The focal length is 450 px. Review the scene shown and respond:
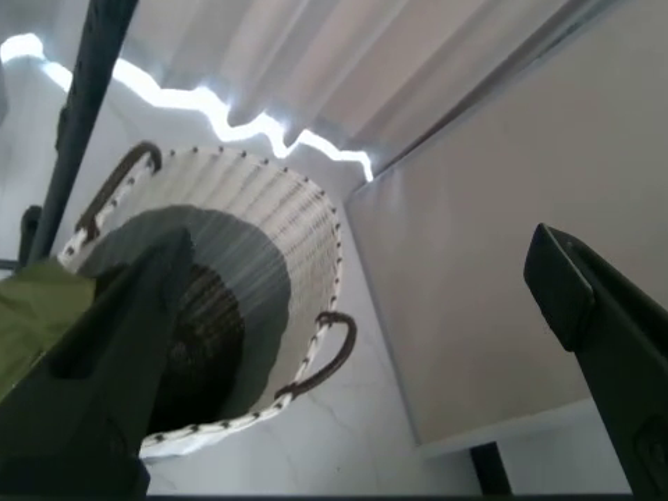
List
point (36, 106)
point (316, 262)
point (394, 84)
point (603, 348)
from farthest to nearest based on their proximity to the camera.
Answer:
point (394, 84)
point (36, 106)
point (316, 262)
point (603, 348)

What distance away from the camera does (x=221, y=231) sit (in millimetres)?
803

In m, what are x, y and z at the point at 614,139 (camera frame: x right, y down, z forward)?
(0.601, -0.237, 0.967)

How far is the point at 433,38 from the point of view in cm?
123.5

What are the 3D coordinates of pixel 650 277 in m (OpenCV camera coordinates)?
(0.613, 0.053, 0.874)

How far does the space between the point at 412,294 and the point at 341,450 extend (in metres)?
0.455

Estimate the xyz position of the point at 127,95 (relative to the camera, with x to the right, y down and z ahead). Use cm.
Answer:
(-54.4, -40.8, 116.6)

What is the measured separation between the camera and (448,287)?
1.191 m

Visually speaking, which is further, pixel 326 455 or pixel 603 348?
pixel 326 455

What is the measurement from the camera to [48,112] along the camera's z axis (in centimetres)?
100.9

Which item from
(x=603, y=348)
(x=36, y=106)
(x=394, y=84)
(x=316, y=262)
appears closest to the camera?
(x=603, y=348)

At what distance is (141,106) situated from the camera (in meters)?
1.183

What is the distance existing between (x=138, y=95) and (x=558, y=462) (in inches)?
55.63

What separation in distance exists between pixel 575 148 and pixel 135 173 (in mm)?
943

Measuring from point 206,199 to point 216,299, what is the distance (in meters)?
0.263

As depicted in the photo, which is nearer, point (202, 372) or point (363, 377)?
point (202, 372)

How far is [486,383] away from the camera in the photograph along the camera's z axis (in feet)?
3.514

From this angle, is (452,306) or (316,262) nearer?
(316,262)

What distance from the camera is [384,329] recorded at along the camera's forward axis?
4.307 ft

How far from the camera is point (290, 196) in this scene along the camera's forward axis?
762mm

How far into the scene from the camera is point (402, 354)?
4.103ft

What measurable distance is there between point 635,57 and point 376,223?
29.87 inches

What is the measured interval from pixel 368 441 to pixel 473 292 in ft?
1.478
